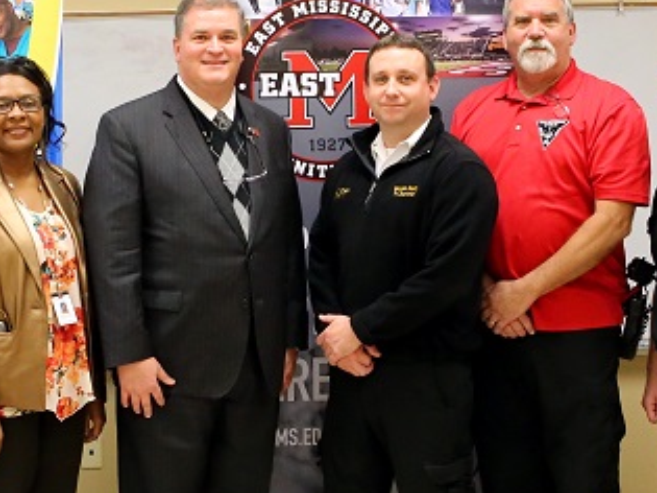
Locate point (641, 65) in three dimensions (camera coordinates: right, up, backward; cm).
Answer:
(110, 65, -471)

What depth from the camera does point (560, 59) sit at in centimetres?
344

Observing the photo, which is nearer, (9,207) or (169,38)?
(9,207)

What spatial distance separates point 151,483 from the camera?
3230mm

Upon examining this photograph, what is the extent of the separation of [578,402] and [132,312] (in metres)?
1.19

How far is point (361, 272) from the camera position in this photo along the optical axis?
10.8 feet

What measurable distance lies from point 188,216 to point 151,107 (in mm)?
307

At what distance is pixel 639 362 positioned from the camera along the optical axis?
15.9 ft

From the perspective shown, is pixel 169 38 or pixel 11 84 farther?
pixel 169 38

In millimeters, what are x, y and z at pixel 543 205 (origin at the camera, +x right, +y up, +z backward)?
(548, 107, -3397)

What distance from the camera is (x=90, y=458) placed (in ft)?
12.9

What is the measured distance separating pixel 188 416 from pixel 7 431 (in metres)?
0.47

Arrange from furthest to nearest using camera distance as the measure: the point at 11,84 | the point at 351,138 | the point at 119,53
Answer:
1. the point at 119,53
2. the point at 351,138
3. the point at 11,84

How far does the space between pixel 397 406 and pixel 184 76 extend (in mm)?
1012

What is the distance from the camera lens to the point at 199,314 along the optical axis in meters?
3.16

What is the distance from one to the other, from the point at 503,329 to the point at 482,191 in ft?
1.31

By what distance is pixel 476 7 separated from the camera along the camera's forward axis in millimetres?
3689

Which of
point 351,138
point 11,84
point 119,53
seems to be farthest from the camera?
point 119,53

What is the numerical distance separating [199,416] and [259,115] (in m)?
0.80

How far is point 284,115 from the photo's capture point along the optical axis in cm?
365

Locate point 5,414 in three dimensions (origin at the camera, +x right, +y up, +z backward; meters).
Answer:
(-0.78, -0.41, -2.98)

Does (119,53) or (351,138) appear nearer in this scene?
(351,138)

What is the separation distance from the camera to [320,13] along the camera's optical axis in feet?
11.9
